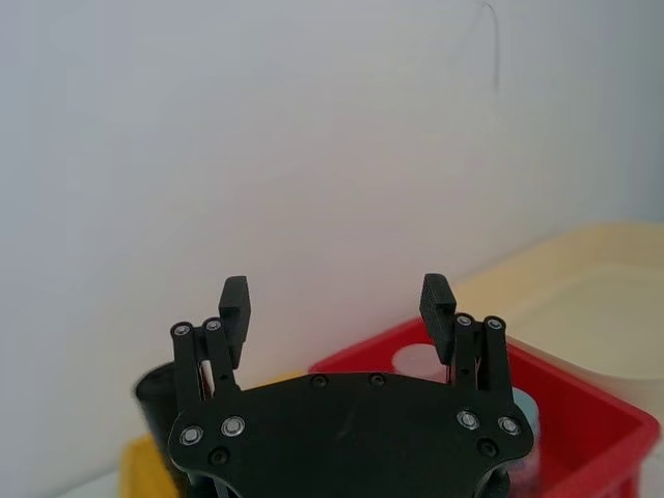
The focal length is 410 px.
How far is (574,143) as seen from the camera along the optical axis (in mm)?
636

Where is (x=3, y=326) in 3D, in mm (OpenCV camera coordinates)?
(-289, 73, 355)

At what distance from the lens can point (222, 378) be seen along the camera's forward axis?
0.14 meters

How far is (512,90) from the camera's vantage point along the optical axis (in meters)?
0.56

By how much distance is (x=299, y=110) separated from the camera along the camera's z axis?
1.418 feet

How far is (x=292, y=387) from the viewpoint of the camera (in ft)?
0.39

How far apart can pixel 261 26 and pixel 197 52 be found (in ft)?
0.23

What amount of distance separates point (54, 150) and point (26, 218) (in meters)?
0.06

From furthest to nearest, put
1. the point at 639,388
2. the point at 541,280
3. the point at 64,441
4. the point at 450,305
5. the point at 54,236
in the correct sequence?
the point at 541,280, the point at 64,441, the point at 54,236, the point at 639,388, the point at 450,305

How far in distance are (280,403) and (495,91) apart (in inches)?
21.73

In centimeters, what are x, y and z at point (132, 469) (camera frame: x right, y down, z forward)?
(-16.7, 18.8, 33.6)

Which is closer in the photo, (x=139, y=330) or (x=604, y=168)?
(x=139, y=330)

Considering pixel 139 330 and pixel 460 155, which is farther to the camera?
pixel 460 155

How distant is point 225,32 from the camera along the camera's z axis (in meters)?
0.38

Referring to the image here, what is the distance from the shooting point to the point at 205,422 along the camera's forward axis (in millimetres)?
108

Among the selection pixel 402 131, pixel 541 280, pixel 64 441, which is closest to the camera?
pixel 64 441

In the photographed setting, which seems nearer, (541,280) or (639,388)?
(639,388)

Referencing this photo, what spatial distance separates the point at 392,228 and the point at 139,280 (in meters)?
0.29

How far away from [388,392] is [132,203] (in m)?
0.34

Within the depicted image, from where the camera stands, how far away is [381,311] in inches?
20.69

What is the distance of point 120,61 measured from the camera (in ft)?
1.16

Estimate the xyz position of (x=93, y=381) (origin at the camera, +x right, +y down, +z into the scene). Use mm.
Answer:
(-234, 135, 396)

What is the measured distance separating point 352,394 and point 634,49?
796 mm
